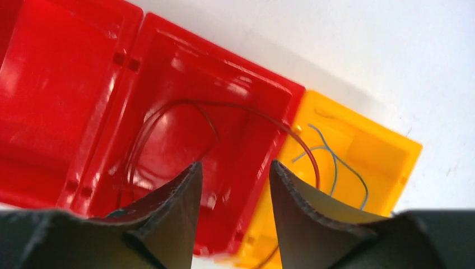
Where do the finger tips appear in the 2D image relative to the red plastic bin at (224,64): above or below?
Below.
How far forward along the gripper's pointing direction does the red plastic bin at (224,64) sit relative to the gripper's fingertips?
Roughly 0.07 m.
